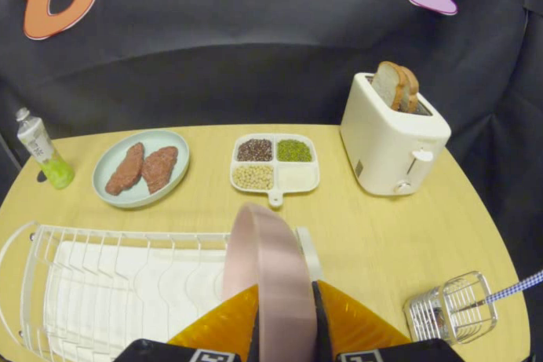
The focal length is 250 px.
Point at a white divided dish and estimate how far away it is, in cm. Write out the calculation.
Position in the image: (293, 173)
Edge pixels: (229, 170), (318, 170)
Size in the image = 318 − 229 = 89 px
Real size ≈ 17.0 cm
Depth = focal length × real size ÷ size in the image = 250 × 17.0 ÷ 89 = 47.8 cm
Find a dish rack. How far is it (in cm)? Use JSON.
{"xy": [118, 287], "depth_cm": 28.0}
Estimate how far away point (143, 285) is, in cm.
29.2
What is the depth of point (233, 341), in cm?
8.1
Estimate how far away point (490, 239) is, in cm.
39.5
